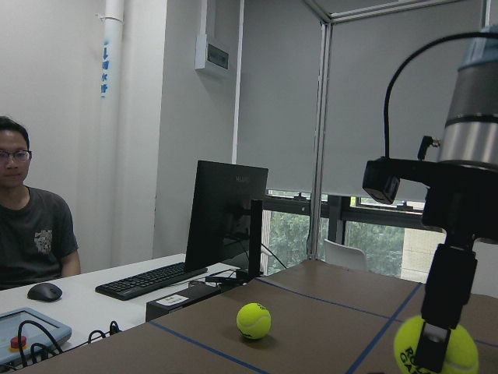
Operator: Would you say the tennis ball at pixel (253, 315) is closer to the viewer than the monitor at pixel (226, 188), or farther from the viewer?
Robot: Closer
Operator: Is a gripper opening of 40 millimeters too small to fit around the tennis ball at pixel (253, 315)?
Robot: Yes
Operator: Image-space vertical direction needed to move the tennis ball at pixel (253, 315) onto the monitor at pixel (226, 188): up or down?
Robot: Up
